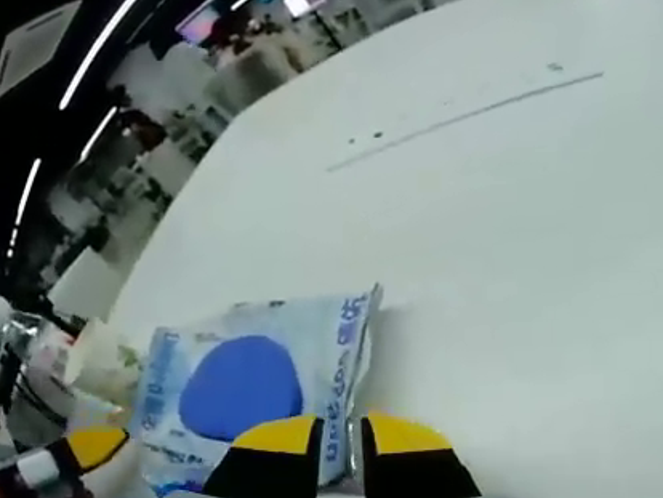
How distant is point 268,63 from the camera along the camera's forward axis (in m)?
1.57

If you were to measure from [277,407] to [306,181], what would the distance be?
249 millimetres

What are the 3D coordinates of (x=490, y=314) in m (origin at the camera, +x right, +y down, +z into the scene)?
(0.078, 0.032, 0.152)

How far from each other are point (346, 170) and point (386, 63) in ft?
1.01

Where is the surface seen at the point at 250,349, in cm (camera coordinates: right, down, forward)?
(-5.4, 6.7, 21.4)

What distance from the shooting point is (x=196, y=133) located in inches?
125.08

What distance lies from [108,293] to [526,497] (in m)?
1.94

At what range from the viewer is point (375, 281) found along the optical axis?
211 millimetres

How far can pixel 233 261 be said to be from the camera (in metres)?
0.34

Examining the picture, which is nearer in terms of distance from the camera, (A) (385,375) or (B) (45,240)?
(A) (385,375)

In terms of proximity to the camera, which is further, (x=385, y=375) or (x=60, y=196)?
(x=60, y=196)

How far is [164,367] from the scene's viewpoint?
0.810ft

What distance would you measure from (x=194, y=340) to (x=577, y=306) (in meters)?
0.27

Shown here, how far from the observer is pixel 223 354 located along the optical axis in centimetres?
22.6

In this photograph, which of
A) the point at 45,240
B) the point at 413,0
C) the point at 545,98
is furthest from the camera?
the point at 45,240

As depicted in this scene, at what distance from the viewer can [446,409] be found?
134mm

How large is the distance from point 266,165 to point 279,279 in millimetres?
256

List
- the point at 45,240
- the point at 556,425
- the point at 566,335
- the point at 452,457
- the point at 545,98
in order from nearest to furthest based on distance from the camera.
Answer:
the point at 452,457
the point at 556,425
the point at 566,335
the point at 545,98
the point at 45,240

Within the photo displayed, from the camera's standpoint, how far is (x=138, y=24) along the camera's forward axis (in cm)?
328.3

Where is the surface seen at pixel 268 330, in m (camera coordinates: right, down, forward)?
(-0.042, 0.054, 0.217)

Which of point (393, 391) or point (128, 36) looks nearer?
point (393, 391)

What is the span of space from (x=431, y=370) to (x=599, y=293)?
9.1 centimetres

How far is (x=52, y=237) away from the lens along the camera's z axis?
384.6 centimetres
